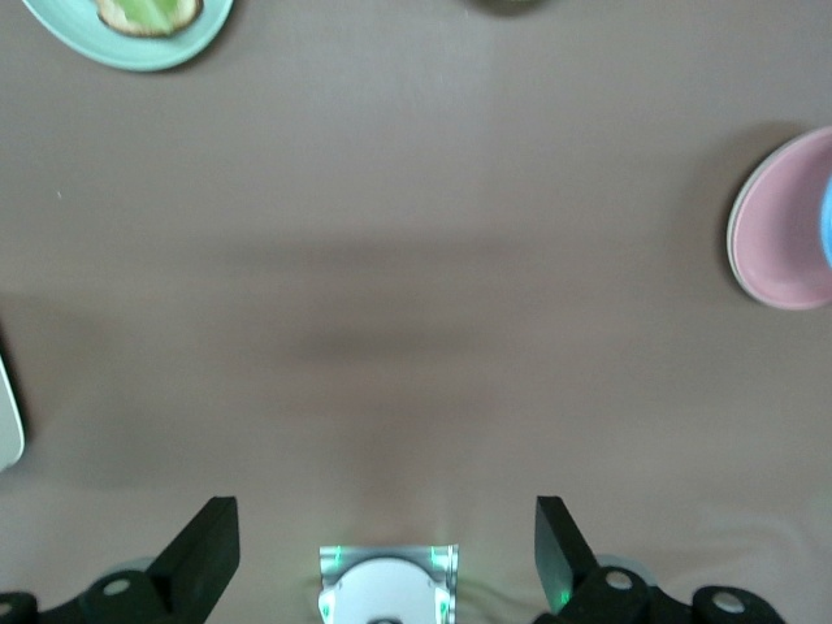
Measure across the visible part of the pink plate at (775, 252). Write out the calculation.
Real size ≈ 18.4 cm
Edge pixels: (780, 147), (780, 307)
Apparent size = 307 − 147 = 160 px
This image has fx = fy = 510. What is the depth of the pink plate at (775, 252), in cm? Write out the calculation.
Distance from the camera = focal length × real size / apparent size = 510 × 18.4 / 160 = 58.6 cm
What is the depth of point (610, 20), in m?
0.48
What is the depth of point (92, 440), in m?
0.61
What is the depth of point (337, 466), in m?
0.64
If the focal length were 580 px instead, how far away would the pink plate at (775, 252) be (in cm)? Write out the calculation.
Distance from the camera = focal length × real size / apparent size = 580 × 18.4 / 160 = 66.7 cm
